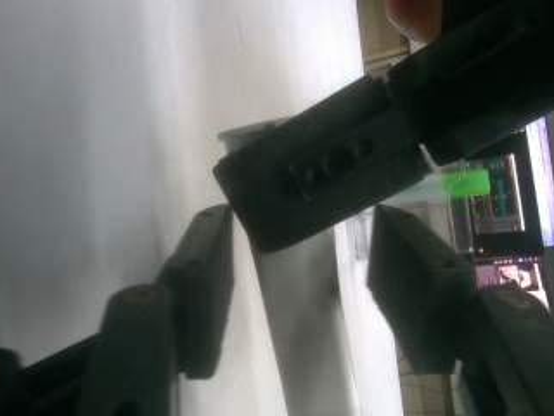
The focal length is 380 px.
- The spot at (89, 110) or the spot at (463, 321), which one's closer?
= spot at (463, 321)
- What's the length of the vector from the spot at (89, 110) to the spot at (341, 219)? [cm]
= 7.2
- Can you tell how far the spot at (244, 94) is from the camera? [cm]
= 18.4
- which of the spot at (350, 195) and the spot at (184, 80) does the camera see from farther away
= spot at (184, 80)
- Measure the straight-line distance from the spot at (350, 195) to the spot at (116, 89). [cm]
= 7.6
